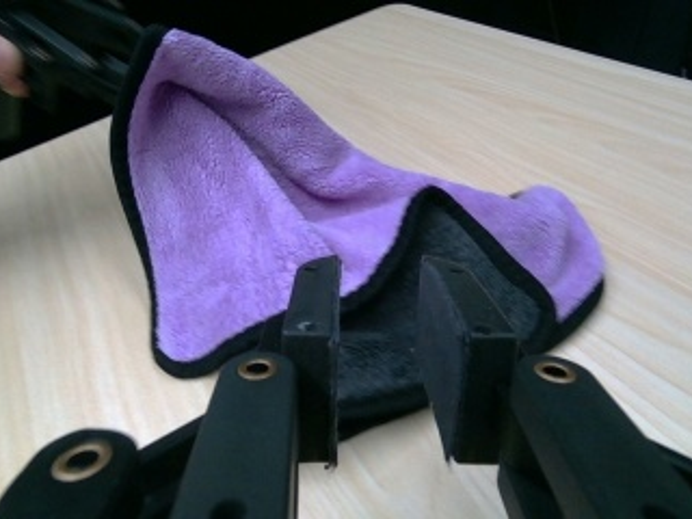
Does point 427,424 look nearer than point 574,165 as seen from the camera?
Yes

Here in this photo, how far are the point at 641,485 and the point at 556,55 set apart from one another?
0.458 metres

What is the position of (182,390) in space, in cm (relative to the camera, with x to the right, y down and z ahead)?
(-8.1, 6.5, 23.1)

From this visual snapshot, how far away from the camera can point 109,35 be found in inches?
11.50

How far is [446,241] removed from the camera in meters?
0.240

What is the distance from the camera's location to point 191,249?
26.6 cm

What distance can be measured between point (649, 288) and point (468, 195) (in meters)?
0.100

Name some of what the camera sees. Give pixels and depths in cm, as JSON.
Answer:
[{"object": "cloth", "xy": [275, 204], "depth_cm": 25.4}]

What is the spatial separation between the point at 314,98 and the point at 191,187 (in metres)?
0.199

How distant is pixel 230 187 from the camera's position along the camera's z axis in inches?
10.46

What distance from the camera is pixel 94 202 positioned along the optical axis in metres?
0.362

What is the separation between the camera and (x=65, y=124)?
46.8 centimetres

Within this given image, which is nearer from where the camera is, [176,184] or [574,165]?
[176,184]

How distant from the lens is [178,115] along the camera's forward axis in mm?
271

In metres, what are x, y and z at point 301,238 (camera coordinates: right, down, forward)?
(-0.023, -0.011, 0.240)

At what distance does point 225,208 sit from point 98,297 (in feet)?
0.337

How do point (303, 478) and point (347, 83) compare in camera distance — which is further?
point (347, 83)

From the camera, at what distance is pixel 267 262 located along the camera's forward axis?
24.3 centimetres
